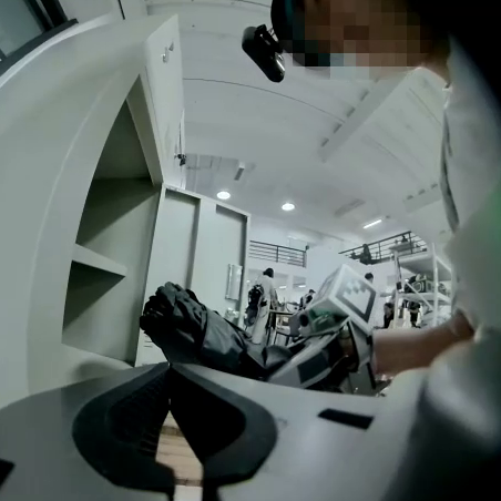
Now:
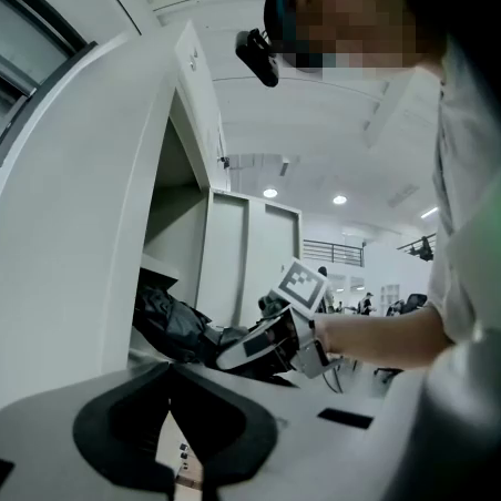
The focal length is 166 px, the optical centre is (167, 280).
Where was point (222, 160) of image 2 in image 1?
[179, 157]
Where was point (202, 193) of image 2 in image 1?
[154, 188]
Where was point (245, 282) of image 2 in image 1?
[192, 280]
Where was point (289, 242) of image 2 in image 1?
[237, 242]
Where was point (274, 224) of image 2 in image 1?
[223, 224]
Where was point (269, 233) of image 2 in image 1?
[218, 232]
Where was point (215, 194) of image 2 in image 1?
[168, 190]
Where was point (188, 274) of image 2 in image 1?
[136, 271]
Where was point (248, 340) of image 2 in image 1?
moved
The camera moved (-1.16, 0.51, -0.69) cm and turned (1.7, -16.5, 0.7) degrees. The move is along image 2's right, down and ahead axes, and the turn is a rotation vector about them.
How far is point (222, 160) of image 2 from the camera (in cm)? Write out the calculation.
Same point in image 1: (179, 157)
Lens distortion: too large to triangulate
Estimated depth ≈ 44.3 cm
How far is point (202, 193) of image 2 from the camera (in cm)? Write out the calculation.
Same point in image 1: (154, 188)
Lens distortion: too large to triangulate
Estimated depth ≈ 38.1 cm
